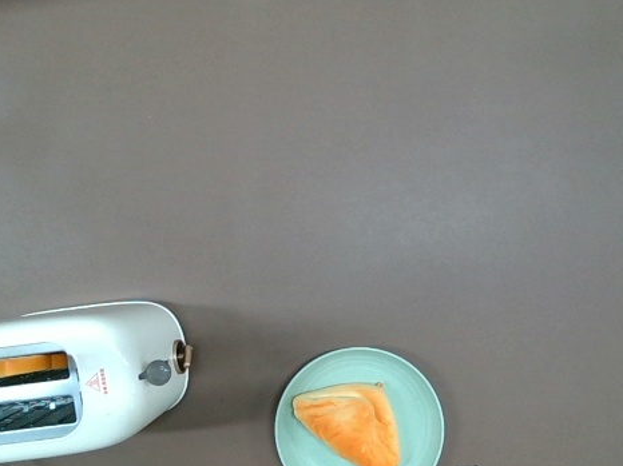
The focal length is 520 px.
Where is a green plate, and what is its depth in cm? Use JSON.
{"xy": [421, 447], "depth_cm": 62.0}
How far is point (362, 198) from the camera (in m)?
0.62
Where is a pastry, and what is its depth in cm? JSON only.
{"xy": [348, 427], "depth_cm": 58.3}
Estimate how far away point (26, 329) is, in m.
0.47
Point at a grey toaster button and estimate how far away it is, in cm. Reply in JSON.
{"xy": [155, 373], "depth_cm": 48.2}
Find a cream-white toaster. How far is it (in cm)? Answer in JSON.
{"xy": [126, 334], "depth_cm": 48.6}
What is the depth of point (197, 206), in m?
0.62
